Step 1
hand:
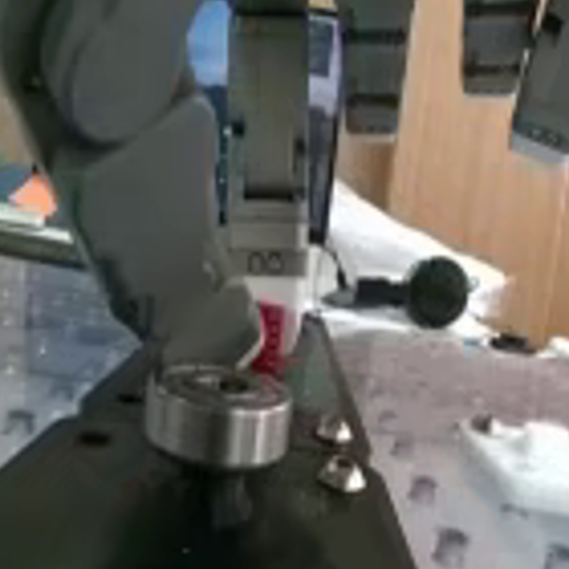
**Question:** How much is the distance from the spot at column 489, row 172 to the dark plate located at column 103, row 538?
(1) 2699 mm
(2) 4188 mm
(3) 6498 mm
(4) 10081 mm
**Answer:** (1) 2699 mm

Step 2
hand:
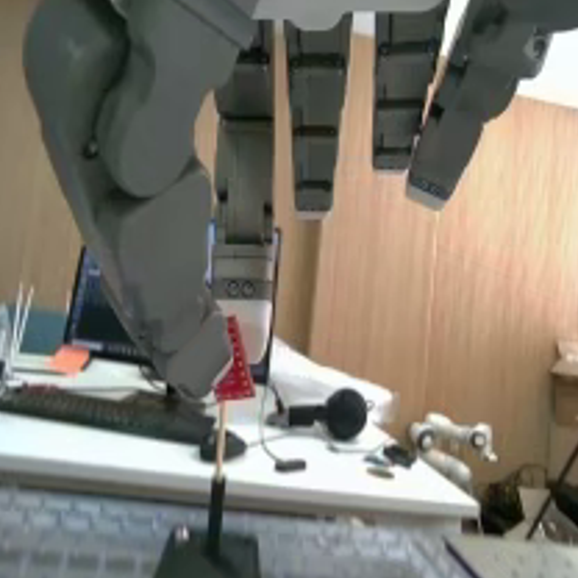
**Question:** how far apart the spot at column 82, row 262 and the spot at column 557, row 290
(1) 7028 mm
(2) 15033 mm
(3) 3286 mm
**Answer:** (3) 3286 mm

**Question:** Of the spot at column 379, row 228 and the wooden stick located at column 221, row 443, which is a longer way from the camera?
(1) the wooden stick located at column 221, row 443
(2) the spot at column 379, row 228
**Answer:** (2) the spot at column 379, row 228

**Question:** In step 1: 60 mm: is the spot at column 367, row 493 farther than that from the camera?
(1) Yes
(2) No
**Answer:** (1) Yes

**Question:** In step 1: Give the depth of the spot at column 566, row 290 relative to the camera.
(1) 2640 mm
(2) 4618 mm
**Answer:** (1) 2640 mm

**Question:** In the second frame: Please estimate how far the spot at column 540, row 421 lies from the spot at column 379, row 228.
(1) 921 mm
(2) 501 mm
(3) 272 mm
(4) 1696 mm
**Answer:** (4) 1696 mm

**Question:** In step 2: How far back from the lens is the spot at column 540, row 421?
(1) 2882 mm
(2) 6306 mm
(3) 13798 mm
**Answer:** (1) 2882 mm

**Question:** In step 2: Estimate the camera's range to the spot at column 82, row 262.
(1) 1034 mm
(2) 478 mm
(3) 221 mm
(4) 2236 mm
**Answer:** (1) 1034 mm

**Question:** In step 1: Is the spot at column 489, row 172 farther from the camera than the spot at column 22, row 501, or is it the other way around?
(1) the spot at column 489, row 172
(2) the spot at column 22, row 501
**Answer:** (1) the spot at column 489, row 172

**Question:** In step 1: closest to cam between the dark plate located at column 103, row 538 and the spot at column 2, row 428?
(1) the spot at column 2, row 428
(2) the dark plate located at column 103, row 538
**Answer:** (2) the dark plate located at column 103, row 538

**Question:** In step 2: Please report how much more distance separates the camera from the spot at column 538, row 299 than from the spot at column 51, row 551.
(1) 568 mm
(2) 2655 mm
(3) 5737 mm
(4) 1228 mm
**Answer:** (2) 2655 mm

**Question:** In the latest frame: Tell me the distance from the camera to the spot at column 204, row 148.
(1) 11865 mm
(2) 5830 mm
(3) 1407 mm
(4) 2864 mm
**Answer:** (4) 2864 mm

